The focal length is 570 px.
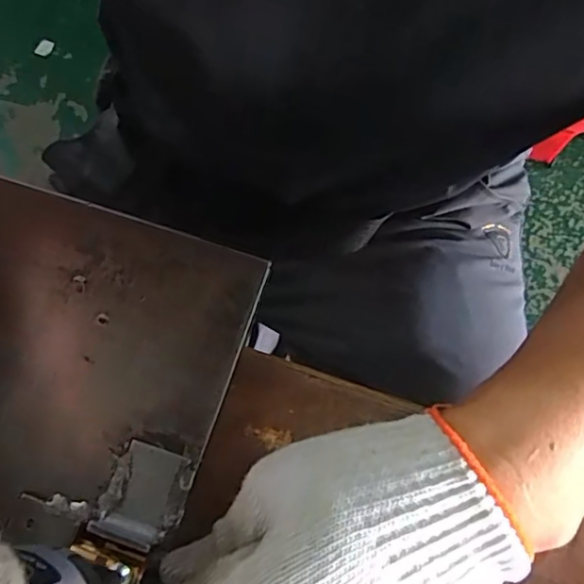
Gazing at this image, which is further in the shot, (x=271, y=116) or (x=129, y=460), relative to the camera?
(x=271, y=116)

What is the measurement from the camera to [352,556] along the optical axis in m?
0.19

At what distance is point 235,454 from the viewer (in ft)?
0.92

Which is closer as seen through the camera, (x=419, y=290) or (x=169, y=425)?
(x=169, y=425)

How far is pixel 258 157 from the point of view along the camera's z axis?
0.38 metres

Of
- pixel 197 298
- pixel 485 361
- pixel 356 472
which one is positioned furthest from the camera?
pixel 485 361

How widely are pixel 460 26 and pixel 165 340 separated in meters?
0.19

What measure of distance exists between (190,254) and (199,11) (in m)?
0.12

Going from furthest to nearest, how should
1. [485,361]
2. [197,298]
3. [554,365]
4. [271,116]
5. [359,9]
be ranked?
1. [485,361]
2. [271,116]
3. [197,298]
4. [359,9]
5. [554,365]

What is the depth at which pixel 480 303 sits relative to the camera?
1.351 feet

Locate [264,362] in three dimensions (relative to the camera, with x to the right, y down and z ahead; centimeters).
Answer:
(-1.4, 3.7, 29.6)

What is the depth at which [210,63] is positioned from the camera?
0.985 feet

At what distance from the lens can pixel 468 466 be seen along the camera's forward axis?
200 millimetres

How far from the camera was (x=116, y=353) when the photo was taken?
11.12 inches

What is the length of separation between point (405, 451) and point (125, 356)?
147mm

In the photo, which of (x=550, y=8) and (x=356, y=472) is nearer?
(x=356, y=472)

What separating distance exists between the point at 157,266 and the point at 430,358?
0.632 ft

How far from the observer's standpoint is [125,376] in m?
0.28

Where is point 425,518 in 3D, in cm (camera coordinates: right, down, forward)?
(4.5, 7.6, 19.3)

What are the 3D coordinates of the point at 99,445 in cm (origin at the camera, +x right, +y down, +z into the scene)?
(-9.1, 7.3, 26.9)

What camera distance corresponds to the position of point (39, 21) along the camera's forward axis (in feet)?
4.13

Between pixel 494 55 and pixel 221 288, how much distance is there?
164 mm

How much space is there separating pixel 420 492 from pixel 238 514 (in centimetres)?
7.6
